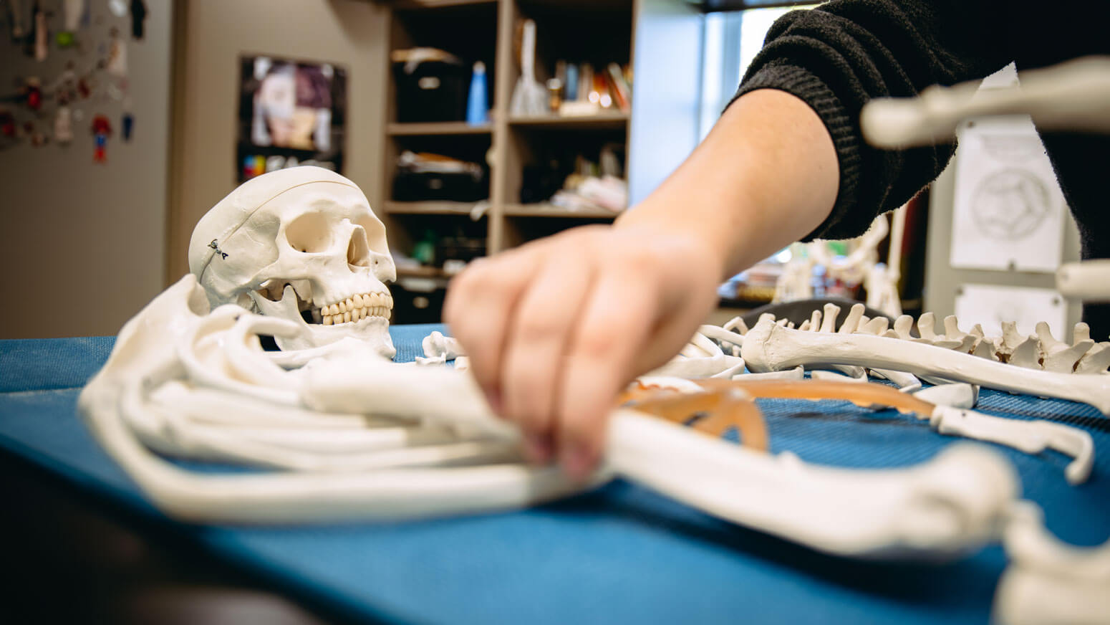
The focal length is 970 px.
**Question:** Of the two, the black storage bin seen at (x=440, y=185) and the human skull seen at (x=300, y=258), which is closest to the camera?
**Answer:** human skull

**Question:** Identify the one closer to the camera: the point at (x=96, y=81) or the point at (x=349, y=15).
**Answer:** point at (x=96, y=81)

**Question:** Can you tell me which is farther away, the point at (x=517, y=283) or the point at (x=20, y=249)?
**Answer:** point at (x=20, y=249)

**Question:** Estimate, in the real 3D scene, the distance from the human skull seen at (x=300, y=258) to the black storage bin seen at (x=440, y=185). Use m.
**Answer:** 1.89

